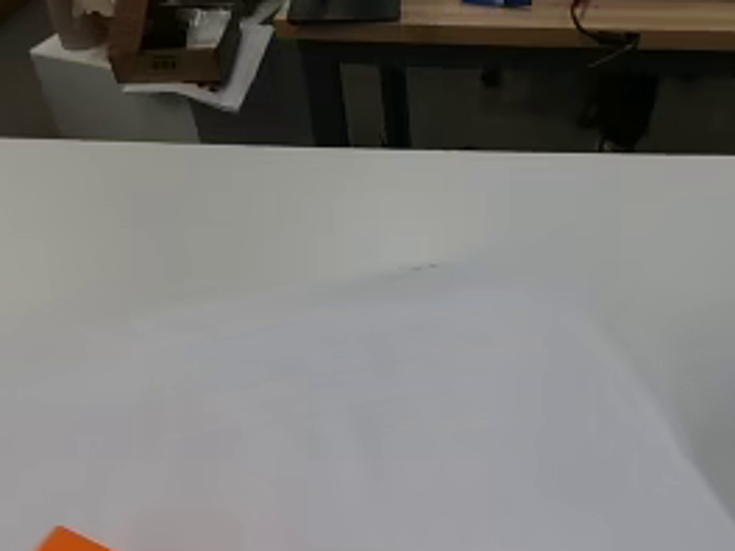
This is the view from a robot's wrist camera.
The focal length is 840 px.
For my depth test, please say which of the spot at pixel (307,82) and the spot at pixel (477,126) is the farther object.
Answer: Between the spot at pixel (307,82) and the spot at pixel (477,126), the one lying at greater depth is the spot at pixel (477,126).
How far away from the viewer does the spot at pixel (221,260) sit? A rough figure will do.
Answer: From the lens, the spot at pixel (221,260) is about 2 ft away.
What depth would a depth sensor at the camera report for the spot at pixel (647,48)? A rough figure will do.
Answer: From the lens, the spot at pixel (647,48) is about 4 ft away.
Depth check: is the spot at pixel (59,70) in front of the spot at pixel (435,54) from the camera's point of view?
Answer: no
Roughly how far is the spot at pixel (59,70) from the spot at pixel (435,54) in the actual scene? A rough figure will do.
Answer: A string stretched from the spot at pixel (59,70) to the spot at pixel (435,54) would measure 3 ft.
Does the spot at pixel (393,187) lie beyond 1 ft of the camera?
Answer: yes
